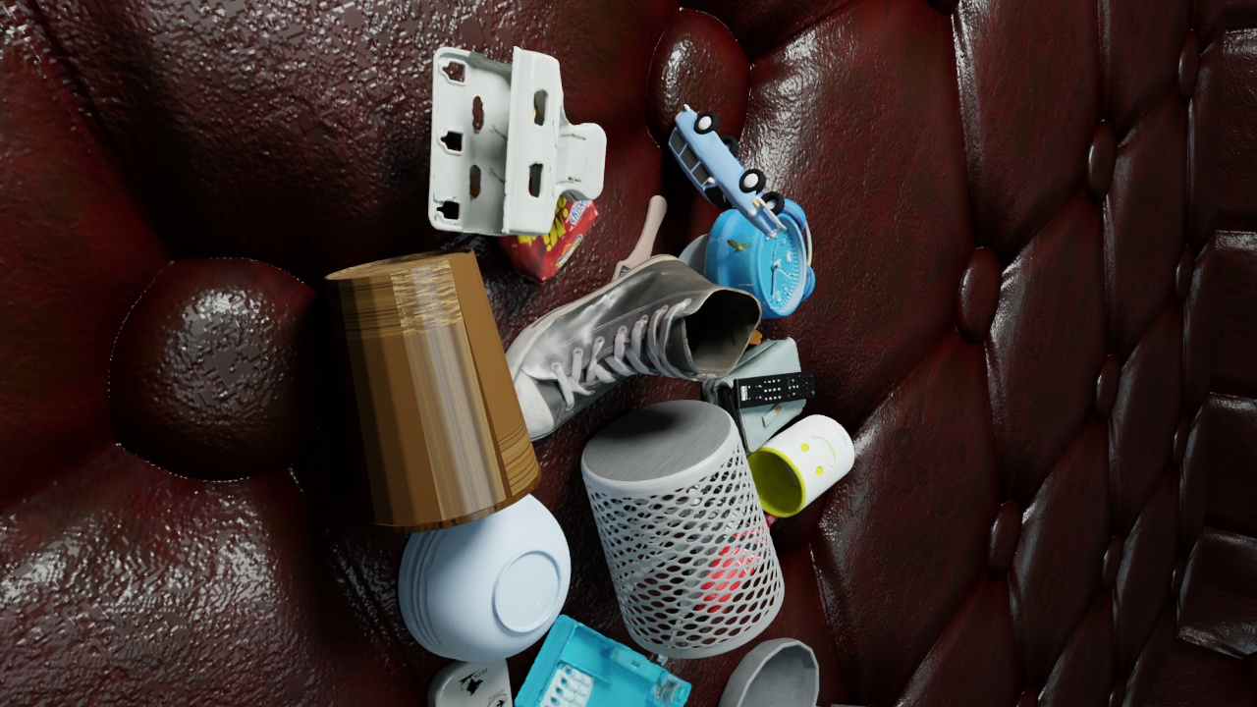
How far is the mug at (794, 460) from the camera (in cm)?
101.3
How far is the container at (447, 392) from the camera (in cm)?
62.8
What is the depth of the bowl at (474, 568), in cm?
72.7
